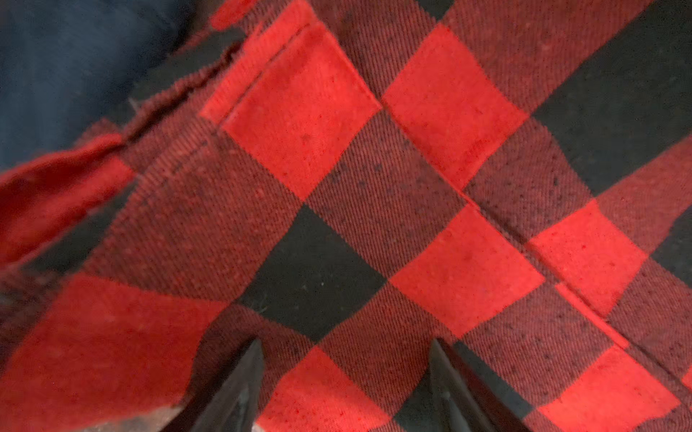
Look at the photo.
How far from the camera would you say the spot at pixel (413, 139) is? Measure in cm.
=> 7.5 cm from the camera.
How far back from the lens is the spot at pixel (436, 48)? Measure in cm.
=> That's 6.9 cm.
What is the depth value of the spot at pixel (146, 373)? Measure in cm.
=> 7.1 cm, roughly.
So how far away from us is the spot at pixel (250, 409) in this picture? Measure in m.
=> It's 0.085 m away.
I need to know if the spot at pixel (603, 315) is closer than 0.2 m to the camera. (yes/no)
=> yes
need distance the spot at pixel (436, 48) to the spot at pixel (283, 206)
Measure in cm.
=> About 6.2 cm.
